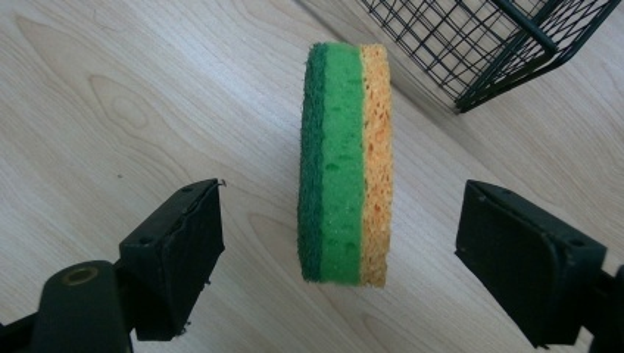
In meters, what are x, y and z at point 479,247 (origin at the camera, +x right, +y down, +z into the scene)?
(0.047, 0.020, 0.088)

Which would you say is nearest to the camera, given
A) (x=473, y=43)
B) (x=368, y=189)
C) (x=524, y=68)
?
(x=368, y=189)

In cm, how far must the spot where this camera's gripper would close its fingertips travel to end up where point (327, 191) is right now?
2.1

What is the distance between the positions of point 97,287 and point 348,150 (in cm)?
6.7

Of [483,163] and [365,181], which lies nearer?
[365,181]

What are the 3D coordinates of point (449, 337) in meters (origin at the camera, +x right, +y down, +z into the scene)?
(0.082, 0.096, 0.189)

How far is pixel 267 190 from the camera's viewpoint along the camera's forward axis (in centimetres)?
19.1

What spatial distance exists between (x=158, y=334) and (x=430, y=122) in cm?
18.3

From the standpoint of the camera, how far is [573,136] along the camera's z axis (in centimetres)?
20.5

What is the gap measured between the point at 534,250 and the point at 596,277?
0.41 inches

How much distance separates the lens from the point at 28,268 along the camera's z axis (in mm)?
179

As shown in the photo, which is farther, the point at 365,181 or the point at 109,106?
the point at 109,106

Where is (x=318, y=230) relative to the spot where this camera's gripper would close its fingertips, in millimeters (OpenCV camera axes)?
(-7, 9, -20)

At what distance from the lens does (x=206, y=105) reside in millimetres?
193

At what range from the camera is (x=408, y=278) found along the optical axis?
19.1 cm

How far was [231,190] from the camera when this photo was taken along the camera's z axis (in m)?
0.190

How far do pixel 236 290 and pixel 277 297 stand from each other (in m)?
0.024

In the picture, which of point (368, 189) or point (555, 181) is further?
point (555, 181)

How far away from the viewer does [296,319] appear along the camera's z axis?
0.608ft

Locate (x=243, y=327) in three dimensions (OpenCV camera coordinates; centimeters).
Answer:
(-3.9, 8.7, 18.3)

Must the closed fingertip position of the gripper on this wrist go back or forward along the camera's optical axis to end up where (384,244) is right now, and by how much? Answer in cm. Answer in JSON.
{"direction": "back", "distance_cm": 1.9}

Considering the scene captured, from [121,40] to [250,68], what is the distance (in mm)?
80

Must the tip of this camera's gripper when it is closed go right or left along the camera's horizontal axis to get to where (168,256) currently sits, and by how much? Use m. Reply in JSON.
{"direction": "left", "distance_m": 0.038}

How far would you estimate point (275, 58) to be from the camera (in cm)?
19.8

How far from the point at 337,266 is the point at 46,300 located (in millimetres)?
67

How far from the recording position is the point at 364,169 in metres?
0.092

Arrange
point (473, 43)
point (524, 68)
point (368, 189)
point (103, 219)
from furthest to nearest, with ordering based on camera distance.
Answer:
1. point (473, 43)
2. point (103, 219)
3. point (524, 68)
4. point (368, 189)
